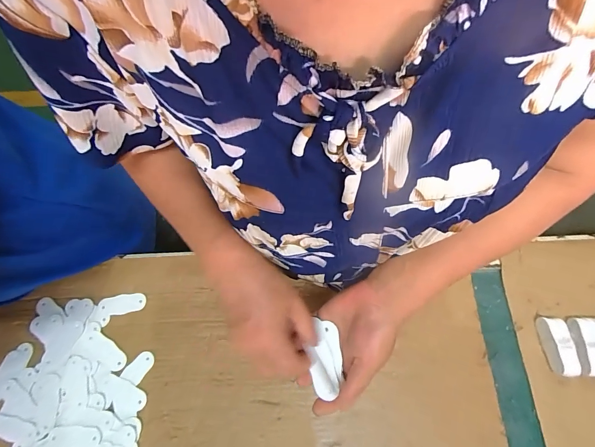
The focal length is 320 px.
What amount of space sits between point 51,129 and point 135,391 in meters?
0.387

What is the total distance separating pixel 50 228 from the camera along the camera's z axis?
404 millimetres

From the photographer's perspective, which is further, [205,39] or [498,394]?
[498,394]

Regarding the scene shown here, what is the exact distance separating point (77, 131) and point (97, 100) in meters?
0.027

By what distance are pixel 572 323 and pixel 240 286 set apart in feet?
1.600

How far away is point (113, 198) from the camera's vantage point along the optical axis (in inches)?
20.11

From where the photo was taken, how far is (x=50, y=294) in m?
0.524

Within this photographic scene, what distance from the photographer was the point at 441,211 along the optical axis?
0.219m

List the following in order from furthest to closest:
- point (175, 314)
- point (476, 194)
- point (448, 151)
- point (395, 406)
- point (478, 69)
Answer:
point (175, 314) → point (395, 406) → point (476, 194) → point (448, 151) → point (478, 69)

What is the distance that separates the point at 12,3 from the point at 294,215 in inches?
7.26

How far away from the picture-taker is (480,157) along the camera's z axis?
0.597 feet

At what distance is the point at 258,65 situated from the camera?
15.5cm

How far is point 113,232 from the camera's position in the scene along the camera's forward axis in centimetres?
51.0

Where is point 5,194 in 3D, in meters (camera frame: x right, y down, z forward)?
(-0.307, -0.031, 0.340)

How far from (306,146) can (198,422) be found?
0.445 metres

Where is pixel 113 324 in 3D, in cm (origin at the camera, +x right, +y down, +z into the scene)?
(-28.8, 15.8, 50.5)

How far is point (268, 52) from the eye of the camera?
0.143 metres

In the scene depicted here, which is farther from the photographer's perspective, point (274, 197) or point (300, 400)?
point (300, 400)

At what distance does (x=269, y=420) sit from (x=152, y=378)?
18.0 cm

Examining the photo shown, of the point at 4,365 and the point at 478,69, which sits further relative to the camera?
the point at 4,365

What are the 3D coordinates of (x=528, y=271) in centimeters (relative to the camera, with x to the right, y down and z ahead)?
(37.2, 7.8, 52.1)

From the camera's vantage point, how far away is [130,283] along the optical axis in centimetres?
52.6

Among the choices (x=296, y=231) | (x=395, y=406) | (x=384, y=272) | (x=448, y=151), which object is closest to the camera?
(x=448, y=151)
